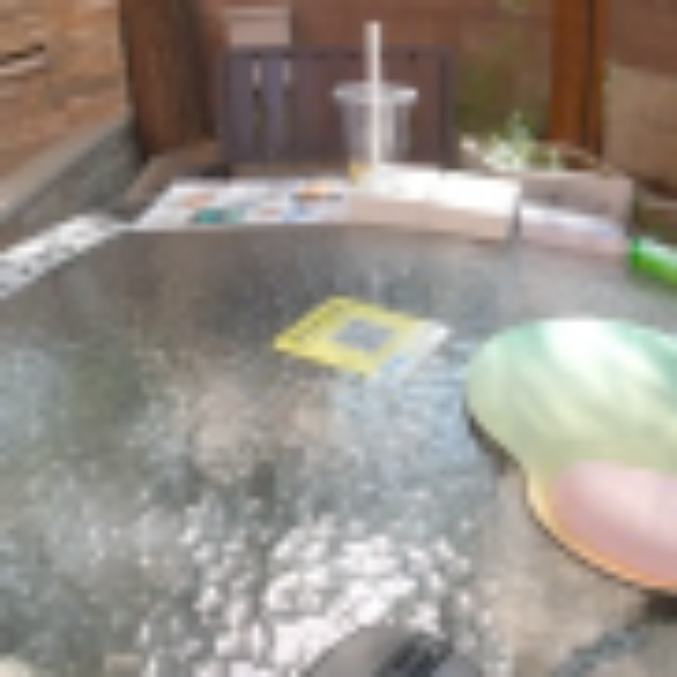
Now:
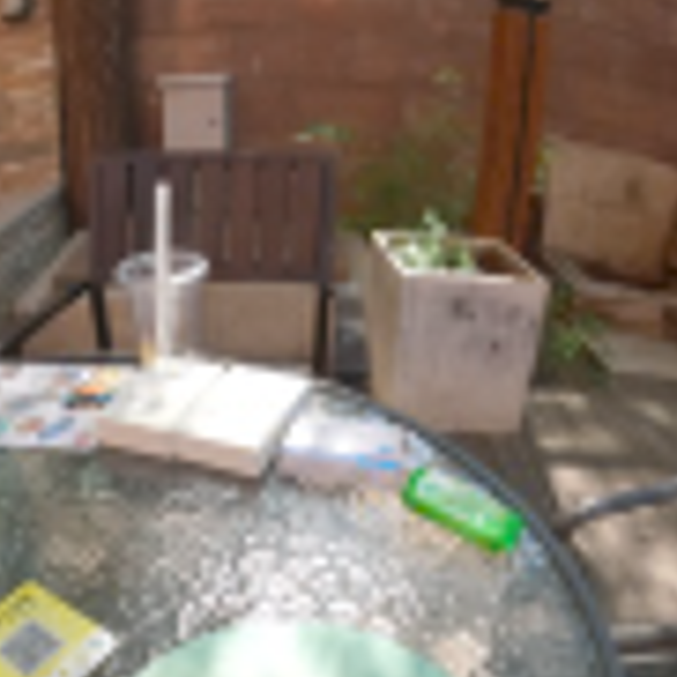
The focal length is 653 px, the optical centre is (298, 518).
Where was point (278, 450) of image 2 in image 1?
[519, 220]
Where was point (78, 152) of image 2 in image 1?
[146, 83]
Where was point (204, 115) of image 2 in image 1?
[269, 45]
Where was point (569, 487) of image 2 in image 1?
hidden
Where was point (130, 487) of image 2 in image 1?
[395, 244]
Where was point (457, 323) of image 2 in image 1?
hidden
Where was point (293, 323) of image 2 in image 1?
hidden
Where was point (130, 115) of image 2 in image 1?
[193, 48]
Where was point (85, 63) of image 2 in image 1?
out of view
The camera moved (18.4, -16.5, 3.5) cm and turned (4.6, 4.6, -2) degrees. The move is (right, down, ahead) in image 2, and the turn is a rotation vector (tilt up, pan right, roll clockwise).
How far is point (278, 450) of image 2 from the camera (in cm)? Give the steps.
Match in image 1: (519, 220)
Lens distortion: too large to triangulate
Depth ≈ 54.7 cm
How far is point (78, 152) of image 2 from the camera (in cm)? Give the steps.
Match in image 1: (146, 83)
Lens distortion: too large to triangulate
Depth ≈ 264.5 cm
